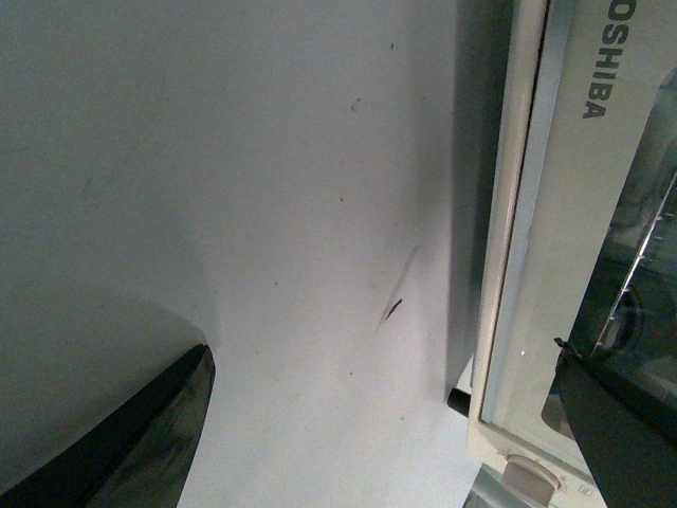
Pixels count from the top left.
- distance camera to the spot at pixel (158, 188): 8 cm
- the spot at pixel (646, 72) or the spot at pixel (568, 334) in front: the spot at pixel (646, 72)
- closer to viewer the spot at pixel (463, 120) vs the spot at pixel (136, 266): the spot at pixel (136, 266)
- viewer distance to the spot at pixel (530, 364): 23 cm
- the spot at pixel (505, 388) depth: 25 cm
